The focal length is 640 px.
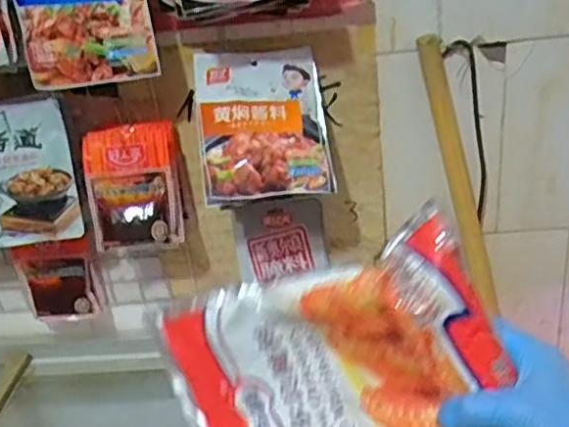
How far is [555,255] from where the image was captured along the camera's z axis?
1036mm

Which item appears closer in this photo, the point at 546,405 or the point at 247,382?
the point at 546,405

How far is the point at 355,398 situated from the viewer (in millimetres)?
463

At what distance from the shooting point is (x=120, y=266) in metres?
1.049

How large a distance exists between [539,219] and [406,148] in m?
0.230

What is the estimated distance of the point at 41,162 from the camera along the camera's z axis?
0.881 m

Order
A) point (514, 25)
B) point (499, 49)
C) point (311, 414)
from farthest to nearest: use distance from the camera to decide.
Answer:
point (514, 25)
point (499, 49)
point (311, 414)

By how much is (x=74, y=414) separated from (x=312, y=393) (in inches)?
28.77

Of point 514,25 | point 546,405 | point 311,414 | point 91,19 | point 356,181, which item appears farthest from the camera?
point 514,25

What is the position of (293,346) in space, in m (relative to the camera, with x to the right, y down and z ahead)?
(0.007, 0.100, 0.483)

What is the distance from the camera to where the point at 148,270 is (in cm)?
104.5

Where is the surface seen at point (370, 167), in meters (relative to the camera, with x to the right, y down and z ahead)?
(0.127, -0.067, 0.945)

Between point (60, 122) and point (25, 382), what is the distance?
0.435 meters

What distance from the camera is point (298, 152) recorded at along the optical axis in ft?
2.654

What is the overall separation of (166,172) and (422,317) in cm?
54.9

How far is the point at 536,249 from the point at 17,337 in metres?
0.883

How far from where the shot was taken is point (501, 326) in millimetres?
427

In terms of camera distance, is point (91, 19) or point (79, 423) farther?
point (79, 423)

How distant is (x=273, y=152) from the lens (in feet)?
2.637

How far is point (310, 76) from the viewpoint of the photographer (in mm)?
862

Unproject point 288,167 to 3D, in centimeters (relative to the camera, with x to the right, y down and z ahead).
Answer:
(0.5, -5.7, 80.6)

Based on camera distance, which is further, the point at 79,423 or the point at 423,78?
the point at 79,423

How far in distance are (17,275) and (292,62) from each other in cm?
56.0
